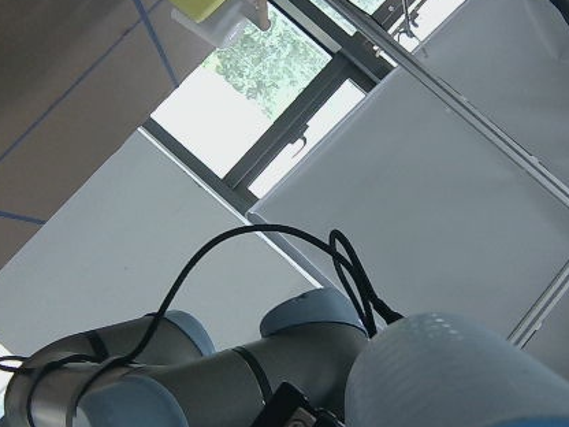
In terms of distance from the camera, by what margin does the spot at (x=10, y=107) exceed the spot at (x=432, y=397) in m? 0.732 meters.
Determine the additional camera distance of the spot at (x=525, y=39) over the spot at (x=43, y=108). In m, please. 1.981 meters.
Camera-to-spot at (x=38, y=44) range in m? 0.811 meters.
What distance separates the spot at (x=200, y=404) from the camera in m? 0.453 meters.
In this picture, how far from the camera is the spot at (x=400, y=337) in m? 0.185 meters.
